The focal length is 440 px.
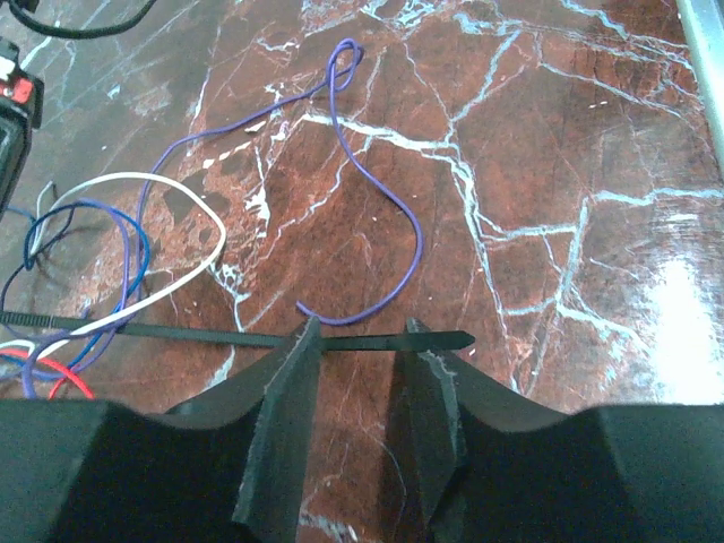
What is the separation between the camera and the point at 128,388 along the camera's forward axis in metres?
0.18

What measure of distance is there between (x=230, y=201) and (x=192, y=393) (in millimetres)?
89

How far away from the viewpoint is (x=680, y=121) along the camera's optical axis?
0.524 ft

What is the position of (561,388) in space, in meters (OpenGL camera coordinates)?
(0.059, -0.035, -0.132)

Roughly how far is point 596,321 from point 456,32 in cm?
15.7

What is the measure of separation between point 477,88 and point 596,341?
0.394ft

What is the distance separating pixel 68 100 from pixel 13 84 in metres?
0.19

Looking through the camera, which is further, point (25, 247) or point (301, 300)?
point (25, 247)

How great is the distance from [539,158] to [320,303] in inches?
3.96

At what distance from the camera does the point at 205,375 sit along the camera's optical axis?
6.65 inches

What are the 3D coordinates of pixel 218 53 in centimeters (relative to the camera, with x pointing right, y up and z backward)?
(-8.8, 13.4, -26.9)

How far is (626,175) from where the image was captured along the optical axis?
0.513ft

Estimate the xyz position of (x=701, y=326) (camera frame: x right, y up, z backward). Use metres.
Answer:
(0.099, -0.016, -0.128)

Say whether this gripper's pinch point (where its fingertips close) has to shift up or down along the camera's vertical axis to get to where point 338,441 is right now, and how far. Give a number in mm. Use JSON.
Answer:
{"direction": "down", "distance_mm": 37}

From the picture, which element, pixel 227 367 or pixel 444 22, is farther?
pixel 444 22

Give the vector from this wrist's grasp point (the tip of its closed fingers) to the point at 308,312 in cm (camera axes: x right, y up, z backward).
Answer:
(-1.4, 0.3, -1.7)

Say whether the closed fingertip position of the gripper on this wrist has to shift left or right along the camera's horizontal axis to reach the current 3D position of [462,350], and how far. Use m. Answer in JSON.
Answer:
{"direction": "right", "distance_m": 0.039}

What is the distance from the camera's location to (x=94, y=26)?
337 millimetres

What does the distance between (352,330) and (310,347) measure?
0.04m

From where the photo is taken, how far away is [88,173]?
0.824 feet

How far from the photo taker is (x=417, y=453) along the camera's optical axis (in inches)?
4.76

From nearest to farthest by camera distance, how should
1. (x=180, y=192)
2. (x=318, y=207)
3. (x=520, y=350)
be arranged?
(x=520, y=350)
(x=318, y=207)
(x=180, y=192)

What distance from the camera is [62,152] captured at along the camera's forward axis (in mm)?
269

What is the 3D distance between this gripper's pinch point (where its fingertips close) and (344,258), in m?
0.04

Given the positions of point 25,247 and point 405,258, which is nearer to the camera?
point 405,258

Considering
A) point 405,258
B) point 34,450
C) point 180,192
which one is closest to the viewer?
point 34,450

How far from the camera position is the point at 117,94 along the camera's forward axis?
282mm
